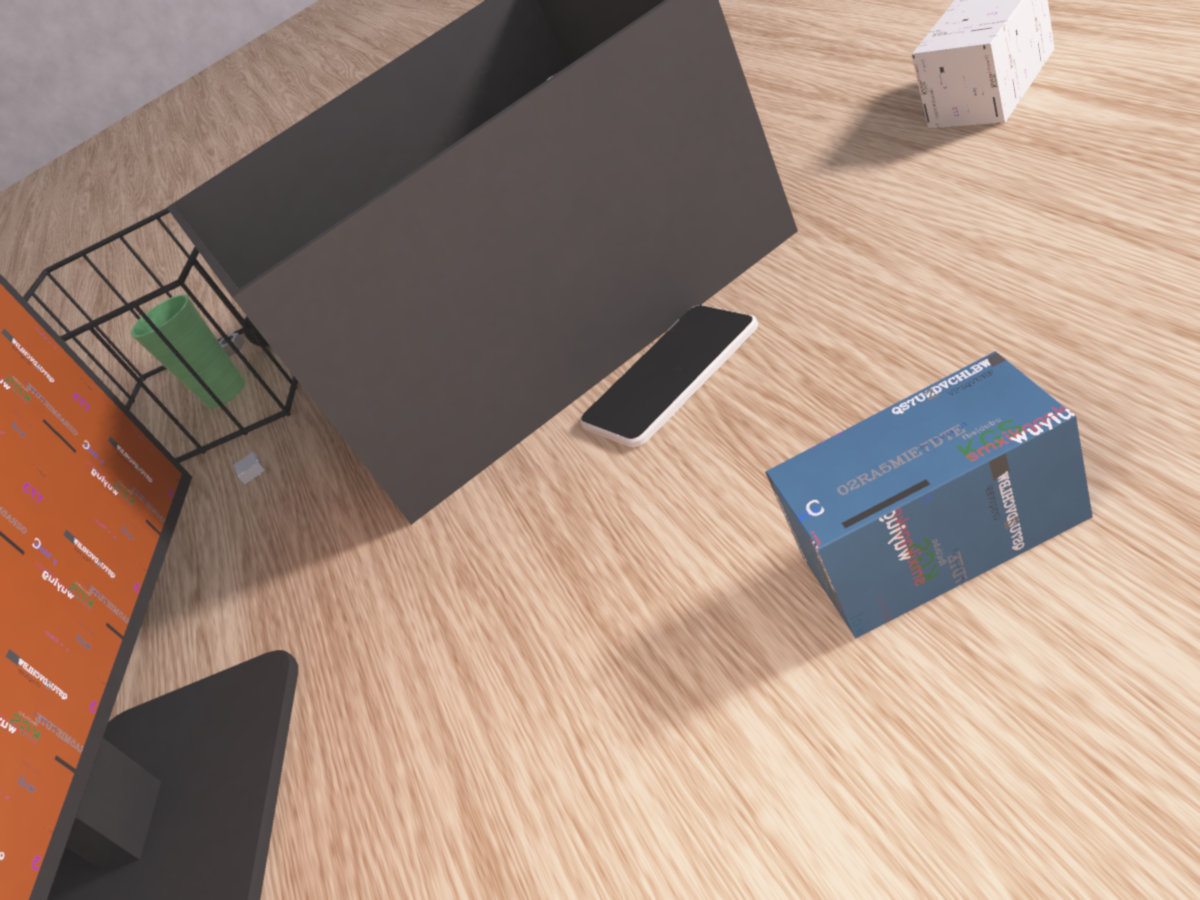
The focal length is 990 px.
Input: What is the distance between the cup at <191, 347> and the phone at <667, 375>, measured point to point? Tell me briefly.
Output: It comes to 21.3 in.
Input: The block at <249, 467> and the box at <934, 491>: which is further from the camera? Tell me briefly.
Output: Looks like the block.
Input: Given the cup at <191, 347> and the phone at <667, 375>, return the one farther from the camera. Tell me briefly.
Output: My answer is the cup.
Input: Which is closer: point <641, 340>, point <203, 740>? Tell me briefly.
Output: The closer one is point <203, 740>.
Input: is point <913, 76> behind point <731, 89> depth-wise
Answer yes or no.
Output: Yes
Input: How far is point <1053, 379> from where the picture was taken? Tell me briefly.
Output: 23.2 in.
